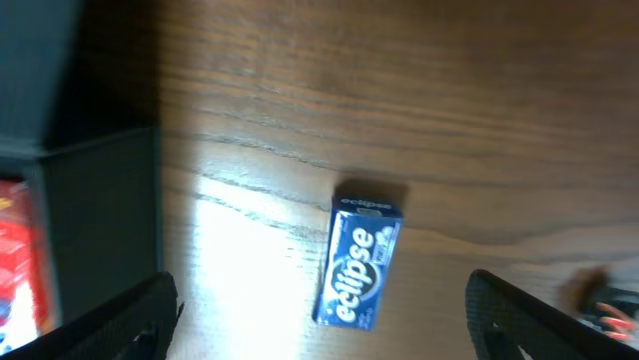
Find: distance between gripper tips and the pack near column 361, row 265. Round it.
About 9 cm.
